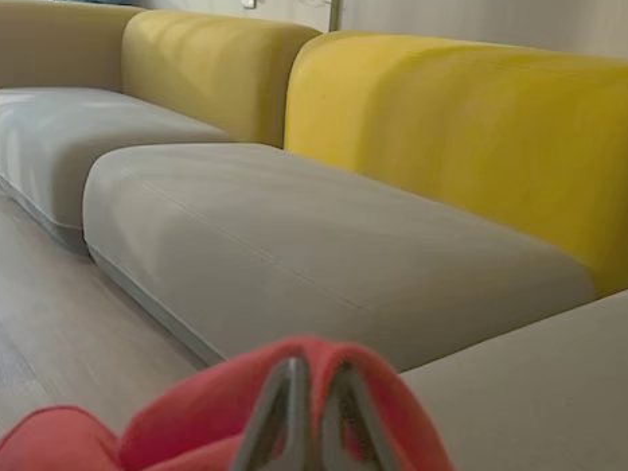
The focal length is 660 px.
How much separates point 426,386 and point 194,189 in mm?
817

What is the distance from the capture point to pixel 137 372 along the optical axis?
1.31 metres

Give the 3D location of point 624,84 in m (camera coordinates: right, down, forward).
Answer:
(0.553, -0.269, 1.189)

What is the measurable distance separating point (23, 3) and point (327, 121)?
1616 millimetres

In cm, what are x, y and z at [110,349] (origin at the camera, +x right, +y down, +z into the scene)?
(-43.1, 24.2, 139.3)

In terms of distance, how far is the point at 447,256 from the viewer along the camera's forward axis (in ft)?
3.40

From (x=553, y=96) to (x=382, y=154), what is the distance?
46.4 centimetres

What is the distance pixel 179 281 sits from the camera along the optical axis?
1281 mm

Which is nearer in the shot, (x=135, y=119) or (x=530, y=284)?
(x=530, y=284)

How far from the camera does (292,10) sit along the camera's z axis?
244.5 cm

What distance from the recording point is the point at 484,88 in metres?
1.42

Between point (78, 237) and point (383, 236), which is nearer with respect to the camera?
point (383, 236)

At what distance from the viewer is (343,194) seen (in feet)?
4.35

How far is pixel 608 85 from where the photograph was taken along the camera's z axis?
1211 millimetres

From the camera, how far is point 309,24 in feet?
7.79

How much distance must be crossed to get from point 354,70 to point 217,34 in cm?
71.3

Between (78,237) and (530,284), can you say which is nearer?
(530,284)

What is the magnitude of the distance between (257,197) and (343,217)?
7.45 inches

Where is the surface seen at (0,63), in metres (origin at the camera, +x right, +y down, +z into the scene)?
(-1.245, -0.676, 2.711)

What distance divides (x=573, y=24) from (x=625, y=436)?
1.26 metres

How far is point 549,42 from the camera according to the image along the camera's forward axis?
163.8cm
